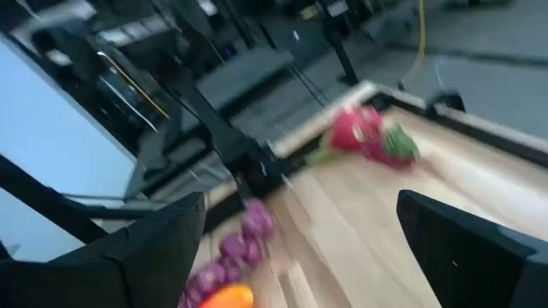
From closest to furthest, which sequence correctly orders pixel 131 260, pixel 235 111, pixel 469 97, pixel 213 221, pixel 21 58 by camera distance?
pixel 131 260
pixel 213 221
pixel 235 111
pixel 469 97
pixel 21 58

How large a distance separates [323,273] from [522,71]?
2.122m

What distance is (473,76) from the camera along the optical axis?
197.7cm

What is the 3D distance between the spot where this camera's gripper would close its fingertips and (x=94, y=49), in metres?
0.312

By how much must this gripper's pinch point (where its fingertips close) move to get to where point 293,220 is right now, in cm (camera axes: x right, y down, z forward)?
(1.6, 11.5, 44.5)

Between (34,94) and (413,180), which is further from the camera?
(34,94)

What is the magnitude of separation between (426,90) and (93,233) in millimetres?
2286

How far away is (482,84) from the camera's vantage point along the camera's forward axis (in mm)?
1868

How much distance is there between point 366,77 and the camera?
2.839 metres

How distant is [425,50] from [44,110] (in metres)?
3.805

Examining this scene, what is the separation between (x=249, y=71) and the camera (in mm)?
1095

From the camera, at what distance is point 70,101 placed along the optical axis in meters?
3.019

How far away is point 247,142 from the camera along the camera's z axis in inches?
23.85

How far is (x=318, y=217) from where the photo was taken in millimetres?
523

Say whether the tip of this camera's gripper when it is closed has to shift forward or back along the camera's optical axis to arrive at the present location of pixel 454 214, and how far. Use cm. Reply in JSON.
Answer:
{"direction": "back", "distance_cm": 2.8}

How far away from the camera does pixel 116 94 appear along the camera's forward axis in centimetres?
323.0

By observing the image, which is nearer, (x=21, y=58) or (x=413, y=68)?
(x=413, y=68)

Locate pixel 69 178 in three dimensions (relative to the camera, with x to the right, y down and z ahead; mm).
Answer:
(-2115, 250, 2750)

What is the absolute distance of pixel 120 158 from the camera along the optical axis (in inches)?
130.44

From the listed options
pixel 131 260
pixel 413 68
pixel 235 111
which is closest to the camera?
pixel 131 260

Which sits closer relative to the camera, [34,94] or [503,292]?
[503,292]

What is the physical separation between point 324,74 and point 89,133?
2822 millimetres

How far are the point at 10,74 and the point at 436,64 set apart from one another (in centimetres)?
391.8

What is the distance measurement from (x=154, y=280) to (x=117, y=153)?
3.757m

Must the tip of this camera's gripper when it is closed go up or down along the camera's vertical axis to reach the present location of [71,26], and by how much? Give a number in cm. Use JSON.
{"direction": "up", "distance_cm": 15.4}

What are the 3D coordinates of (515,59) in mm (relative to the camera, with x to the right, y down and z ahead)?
(1617, -646, 1878)

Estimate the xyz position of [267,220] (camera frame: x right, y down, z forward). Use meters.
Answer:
(-0.024, 0.128, 0.531)
